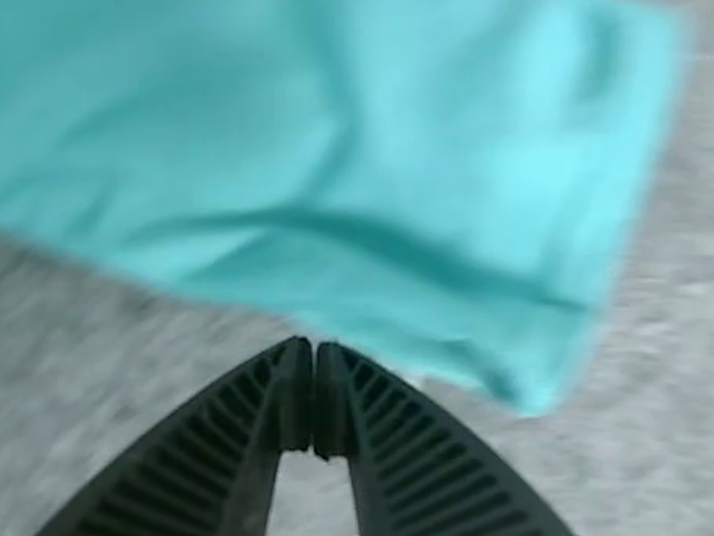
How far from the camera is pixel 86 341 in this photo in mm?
221

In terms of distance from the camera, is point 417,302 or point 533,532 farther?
point 417,302

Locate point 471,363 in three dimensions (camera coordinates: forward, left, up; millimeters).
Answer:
(223, -36, -30)

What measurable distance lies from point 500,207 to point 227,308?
0.300ft

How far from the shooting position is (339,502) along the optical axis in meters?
0.225

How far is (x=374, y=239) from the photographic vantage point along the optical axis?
0.221m

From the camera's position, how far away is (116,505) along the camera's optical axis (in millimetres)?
90

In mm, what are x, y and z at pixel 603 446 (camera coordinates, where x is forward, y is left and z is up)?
(228, -78, -56)

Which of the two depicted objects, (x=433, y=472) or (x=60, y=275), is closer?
(x=433, y=472)

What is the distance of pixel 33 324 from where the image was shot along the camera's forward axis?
22.2 centimetres

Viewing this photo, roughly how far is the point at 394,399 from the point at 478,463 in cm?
2.1

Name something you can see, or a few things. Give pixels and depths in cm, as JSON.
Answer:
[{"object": "teal shirt", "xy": [313, 125], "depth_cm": 22.0}]

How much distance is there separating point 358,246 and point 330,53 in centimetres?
6.1

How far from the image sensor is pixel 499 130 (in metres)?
0.222

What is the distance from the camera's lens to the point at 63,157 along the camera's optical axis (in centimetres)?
21.7

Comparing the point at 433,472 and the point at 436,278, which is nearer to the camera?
the point at 433,472

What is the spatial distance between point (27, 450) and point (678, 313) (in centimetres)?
20.6

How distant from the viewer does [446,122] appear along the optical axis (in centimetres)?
22.2
